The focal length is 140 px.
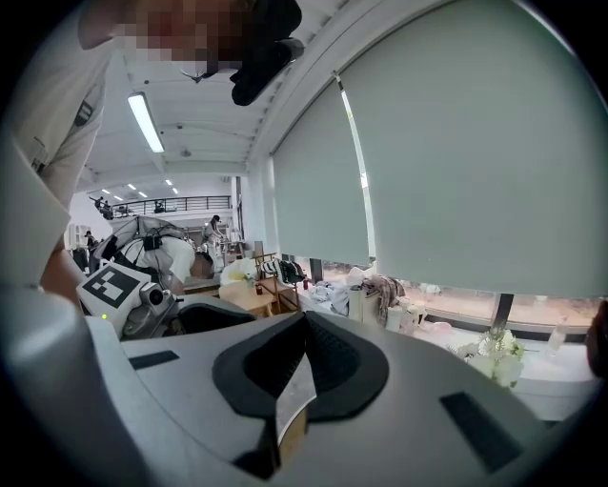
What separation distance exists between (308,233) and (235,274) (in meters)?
2.08

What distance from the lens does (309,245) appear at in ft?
5.79

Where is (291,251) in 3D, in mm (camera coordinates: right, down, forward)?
(-202, 120, 2238)

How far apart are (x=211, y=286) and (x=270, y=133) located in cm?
323.6

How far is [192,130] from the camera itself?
5.553ft

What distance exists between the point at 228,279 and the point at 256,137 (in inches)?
112.92

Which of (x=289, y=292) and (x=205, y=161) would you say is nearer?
(x=289, y=292)

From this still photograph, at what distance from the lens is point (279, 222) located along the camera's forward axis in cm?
249.4

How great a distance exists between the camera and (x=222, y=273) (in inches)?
112.34

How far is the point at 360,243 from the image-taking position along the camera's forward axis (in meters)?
1.10

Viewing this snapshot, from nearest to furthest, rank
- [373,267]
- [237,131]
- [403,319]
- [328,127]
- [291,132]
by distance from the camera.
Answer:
[403,319], [373,267], [328,127], [291,132], [237,131]

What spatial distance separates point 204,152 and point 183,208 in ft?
10.42

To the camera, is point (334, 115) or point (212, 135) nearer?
point (334, 115)

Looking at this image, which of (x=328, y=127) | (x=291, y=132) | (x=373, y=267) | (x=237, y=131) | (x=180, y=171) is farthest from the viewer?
(x=180, y=171)

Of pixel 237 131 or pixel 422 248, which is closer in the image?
pixel 422 248

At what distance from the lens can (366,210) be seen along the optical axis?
1.01m

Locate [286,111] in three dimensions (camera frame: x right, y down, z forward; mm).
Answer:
(-251, -1822, 1546)

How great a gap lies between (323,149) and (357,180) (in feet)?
1.96

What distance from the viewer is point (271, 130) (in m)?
1.92

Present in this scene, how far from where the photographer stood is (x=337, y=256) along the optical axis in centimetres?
135.3

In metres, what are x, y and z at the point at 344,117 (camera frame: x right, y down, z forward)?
(0.362, -1.129, 1.002)

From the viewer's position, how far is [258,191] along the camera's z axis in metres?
2.71

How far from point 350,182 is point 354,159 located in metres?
0.19
